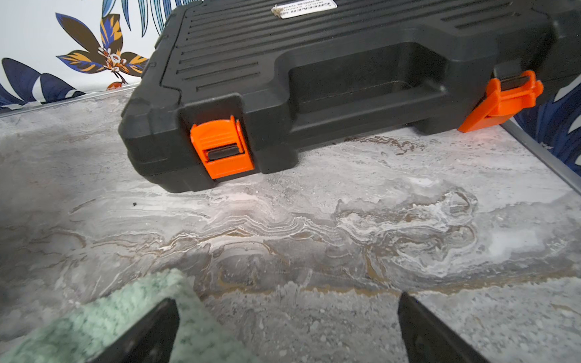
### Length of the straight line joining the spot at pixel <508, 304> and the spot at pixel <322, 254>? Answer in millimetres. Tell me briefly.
I'd say 107 mm.

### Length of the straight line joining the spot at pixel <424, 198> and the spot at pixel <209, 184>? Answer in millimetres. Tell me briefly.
I'd say 173 mm.

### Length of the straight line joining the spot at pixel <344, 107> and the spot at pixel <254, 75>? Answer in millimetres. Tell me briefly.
I'd say 72 mm.

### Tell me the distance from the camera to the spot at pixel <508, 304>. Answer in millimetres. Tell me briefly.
About 127 mm from the camera.

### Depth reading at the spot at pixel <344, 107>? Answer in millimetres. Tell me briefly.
The camera is 176 mm from the spot at pixel <344, 107>.

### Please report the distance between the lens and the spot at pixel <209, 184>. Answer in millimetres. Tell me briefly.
That's 193 mm.

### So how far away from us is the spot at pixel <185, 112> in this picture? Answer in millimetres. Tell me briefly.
About 156 mm from the camera.

